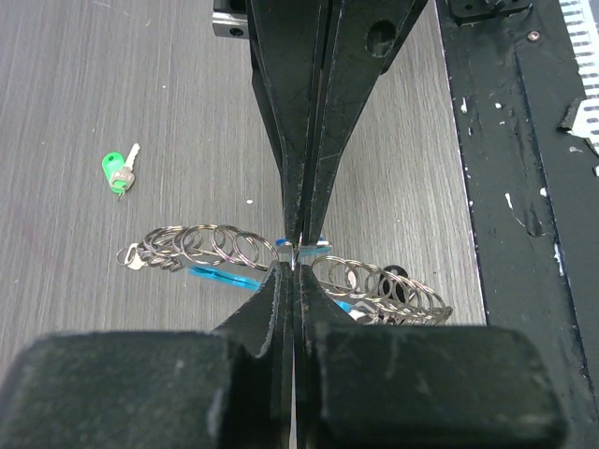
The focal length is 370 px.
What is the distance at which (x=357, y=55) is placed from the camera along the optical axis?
105 mm

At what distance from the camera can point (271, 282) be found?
0.117 meters

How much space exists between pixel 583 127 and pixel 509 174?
72mm

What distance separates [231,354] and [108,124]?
0.430m

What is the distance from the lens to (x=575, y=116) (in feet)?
0.999

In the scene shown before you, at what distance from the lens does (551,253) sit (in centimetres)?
28.3

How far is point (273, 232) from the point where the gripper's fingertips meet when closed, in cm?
18.0

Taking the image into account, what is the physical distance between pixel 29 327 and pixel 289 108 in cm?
37.1

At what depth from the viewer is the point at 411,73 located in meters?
0.348

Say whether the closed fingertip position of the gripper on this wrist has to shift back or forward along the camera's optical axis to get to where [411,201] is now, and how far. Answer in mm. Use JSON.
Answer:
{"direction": "forward", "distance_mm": 164}

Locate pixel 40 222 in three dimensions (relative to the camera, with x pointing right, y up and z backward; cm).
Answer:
(-27.0, 0.4, -37.8)

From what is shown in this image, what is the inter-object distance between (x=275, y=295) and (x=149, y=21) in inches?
17.53

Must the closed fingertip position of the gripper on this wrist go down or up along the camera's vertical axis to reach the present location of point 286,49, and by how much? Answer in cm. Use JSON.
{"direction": "up", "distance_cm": 6.9}

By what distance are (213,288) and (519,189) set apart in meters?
0.272

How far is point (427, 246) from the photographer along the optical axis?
301mm

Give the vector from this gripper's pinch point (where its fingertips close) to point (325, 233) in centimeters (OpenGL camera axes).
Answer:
(2.5, 1.2, -17.0)

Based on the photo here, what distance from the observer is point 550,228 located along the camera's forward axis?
0.944ft

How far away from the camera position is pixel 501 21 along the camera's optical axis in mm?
342

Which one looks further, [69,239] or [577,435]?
[69,239]

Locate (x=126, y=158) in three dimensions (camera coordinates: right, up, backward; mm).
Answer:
(-180, 70, -378)

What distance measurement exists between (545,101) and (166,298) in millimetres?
375

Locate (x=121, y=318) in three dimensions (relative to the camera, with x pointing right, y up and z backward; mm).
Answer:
(-163, -84, -333)

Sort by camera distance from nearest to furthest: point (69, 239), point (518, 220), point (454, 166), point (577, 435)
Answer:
point (577, 435) < point (518, 220) < point (454, 166) < point (69, 239)

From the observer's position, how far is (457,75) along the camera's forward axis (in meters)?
0.338

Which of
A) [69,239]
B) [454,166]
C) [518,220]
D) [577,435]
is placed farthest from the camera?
[69,239]

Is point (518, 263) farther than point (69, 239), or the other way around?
point (69, 239)

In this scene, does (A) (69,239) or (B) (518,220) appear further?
(A) (69,239)
